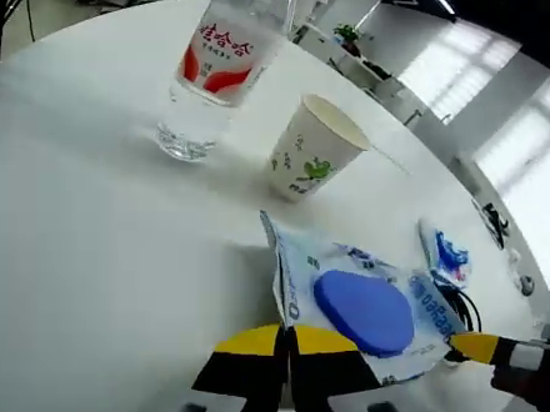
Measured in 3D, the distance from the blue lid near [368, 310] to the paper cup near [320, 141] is 13.1 centimetres.
